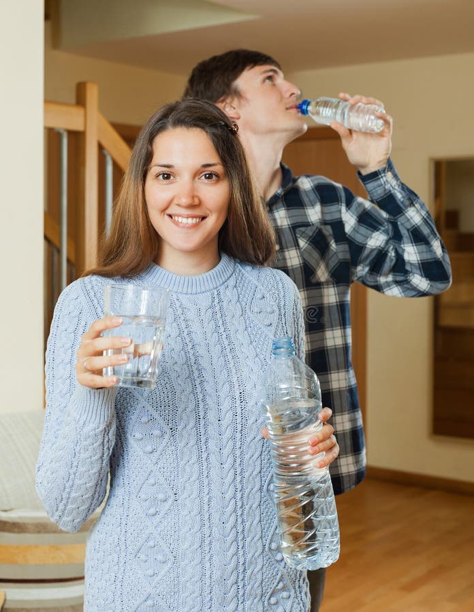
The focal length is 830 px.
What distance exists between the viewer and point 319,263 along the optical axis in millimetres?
1934

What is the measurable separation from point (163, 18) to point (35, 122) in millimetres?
2144

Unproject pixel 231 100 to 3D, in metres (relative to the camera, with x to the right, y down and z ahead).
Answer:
(-0.01, -0.50, 2.04)

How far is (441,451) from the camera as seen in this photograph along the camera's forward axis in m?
5.44

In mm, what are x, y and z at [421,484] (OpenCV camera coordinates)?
(1223, 1186, 5531)

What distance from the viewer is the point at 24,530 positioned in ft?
7.61

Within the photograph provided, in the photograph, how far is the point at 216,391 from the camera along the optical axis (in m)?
1.31

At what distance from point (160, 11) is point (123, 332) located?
156 inches

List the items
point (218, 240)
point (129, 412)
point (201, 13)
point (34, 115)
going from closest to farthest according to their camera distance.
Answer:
1. point (129, 412)
2. point (218, 240)
3. point (34, 115)
4. point (201, 13)

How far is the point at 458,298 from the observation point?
534cm

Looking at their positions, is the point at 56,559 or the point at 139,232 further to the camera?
the point at 56,559

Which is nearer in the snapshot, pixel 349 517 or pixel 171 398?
pixel 171 398

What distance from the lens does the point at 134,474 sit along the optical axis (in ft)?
4.08

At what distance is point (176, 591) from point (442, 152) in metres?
4.56

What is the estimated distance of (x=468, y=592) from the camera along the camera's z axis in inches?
146

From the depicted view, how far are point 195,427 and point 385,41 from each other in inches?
161

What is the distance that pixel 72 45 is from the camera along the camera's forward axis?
5.09 meters

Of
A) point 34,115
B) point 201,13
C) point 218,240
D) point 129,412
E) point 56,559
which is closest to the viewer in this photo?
point 129,412

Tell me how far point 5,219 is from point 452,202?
11.3 ft

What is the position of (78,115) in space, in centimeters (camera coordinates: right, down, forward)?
(-60, -73, 318)

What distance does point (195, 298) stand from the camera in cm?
138

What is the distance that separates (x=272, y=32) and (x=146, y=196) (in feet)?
11.7

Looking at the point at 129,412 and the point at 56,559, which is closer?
the point at 129,412
